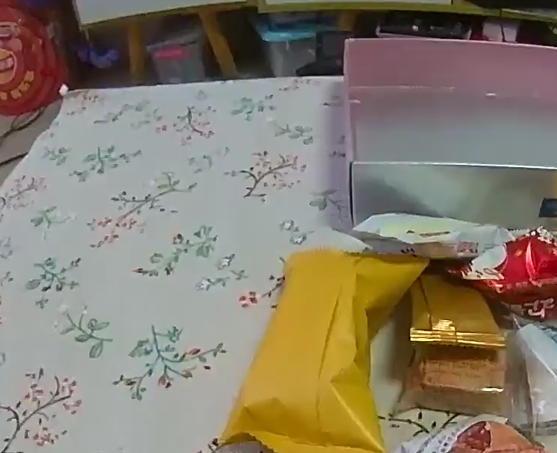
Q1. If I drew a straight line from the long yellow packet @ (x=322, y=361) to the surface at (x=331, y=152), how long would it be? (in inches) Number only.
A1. 8.6

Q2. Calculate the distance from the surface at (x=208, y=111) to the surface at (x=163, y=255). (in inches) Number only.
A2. 6.8

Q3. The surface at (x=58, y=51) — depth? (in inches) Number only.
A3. 49.7

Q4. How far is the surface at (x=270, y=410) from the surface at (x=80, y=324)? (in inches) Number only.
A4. 5.5

